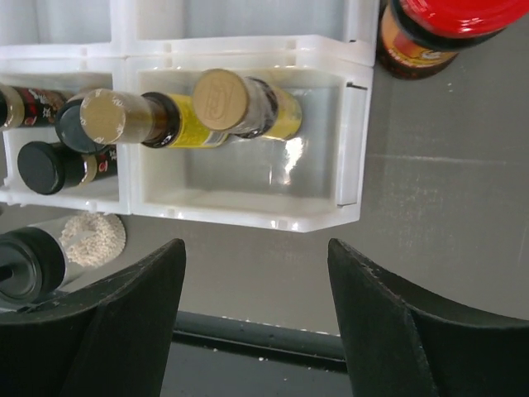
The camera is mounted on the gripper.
Query: How much further along its pointing direction must the tool tip go to reach the level of the red-lidded bottle? Roughly is fine.
Result: 3 inches.
Query: Operator question: is the red-lidded bottle to the gripper's left in this view? Reply YES or NO.
Result: NO.
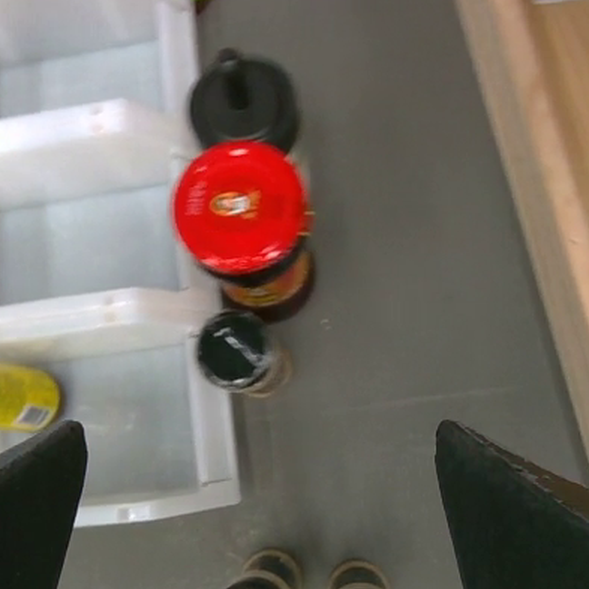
Query: How much further along its pointing direction must the tool tip go to reach the level of the red-lidded jar located at <242, 215>? Roughly is fine.
Result: 6 inches.
Query: Operator question: is the red-lidded jar located at <242, 215> to the gripper's left in this view? Reply YES or NO.
Result: YES.
